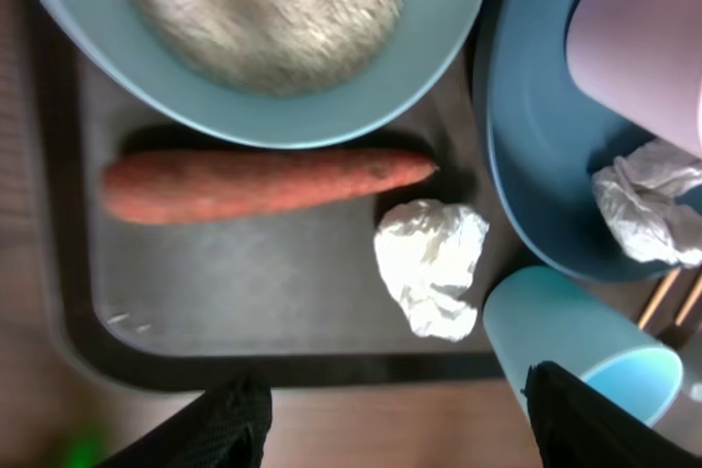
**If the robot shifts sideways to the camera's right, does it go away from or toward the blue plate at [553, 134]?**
Toward.

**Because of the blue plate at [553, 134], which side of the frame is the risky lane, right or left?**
Right.

